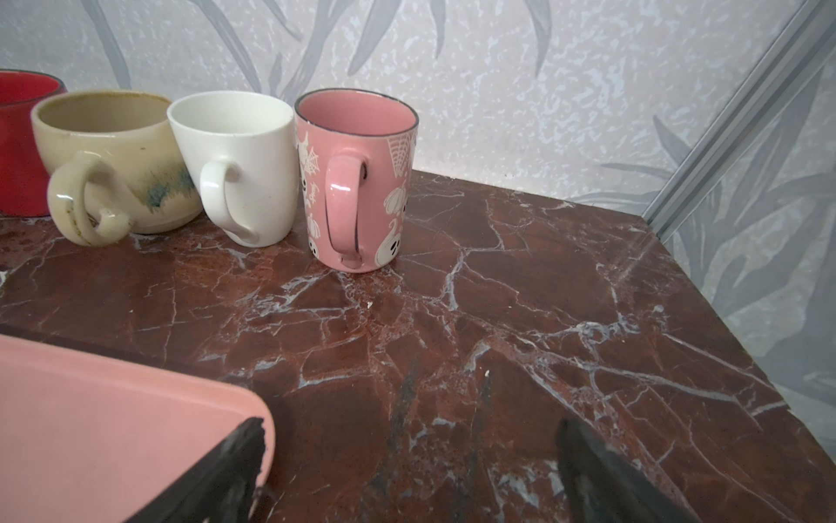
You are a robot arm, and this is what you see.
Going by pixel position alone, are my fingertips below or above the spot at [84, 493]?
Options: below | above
above

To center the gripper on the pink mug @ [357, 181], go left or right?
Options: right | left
left

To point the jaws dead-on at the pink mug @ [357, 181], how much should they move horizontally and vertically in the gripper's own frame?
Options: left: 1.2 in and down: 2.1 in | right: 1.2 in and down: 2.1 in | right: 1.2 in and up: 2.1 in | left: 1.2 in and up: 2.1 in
left: 1.2 in and up: 2.1 in

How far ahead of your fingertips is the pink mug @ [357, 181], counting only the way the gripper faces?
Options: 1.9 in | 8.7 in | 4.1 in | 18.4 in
4.1 in

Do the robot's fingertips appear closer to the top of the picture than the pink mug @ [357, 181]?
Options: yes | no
no

